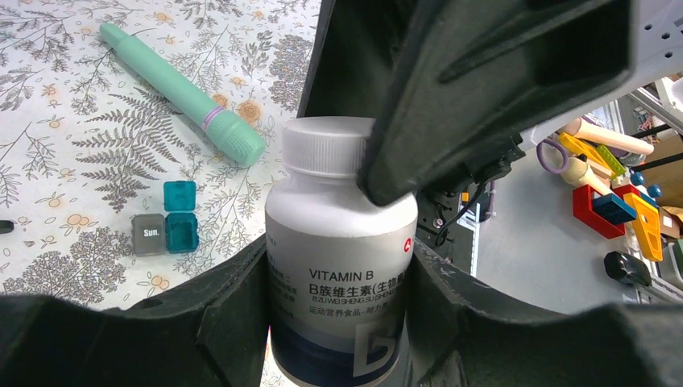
Tell me the distance between the camera and the surface at (516,188). (Unit: inches) Reply in plain English.
The surface at (516,188) has a depth from the camera of 24.7 inches.

nearer the camera? the surface at (310,142) or the surface at (93,213)
Reply in plain English.
The nearer to the camera, of the surface at (310,142) and the surface at (93,213), is the surface at (310,142).

How far from the camera would you say the surface at (188,267) is, in inches? Reply in plain English.
The range from the camera to the surface at (188,267) is 13.8 inches.

Identify the one closer to the camera: the surface at (225,164) or the surface at (267,298). Reply in plain English.
Between the surface at (225,164) and the surface at (267,298), the one that comes first in depth is the surface at (267,298).

Estimate depth: the surface at (245,126). (Unit: inches) Reply in plain English.
The picture puts the surface at (245,126) at a depth of 15.6 inches.

